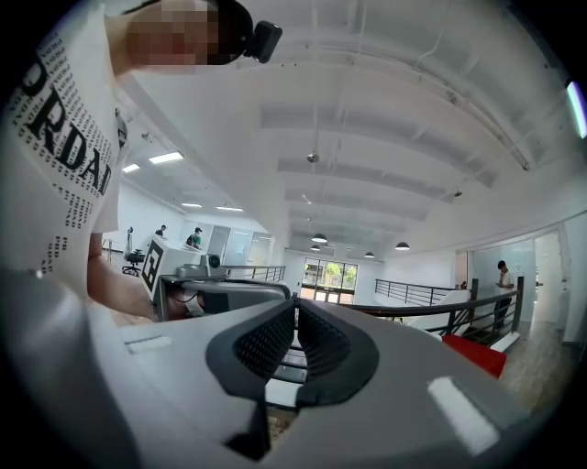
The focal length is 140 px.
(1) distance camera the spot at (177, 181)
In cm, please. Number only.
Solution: 424.6
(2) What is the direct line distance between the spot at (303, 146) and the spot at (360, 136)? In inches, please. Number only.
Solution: 50.4
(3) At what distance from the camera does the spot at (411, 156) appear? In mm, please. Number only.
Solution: 2253
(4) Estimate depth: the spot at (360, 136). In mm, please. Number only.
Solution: 2098
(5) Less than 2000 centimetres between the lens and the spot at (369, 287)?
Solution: yes
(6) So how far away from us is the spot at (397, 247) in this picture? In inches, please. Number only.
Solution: 168.1
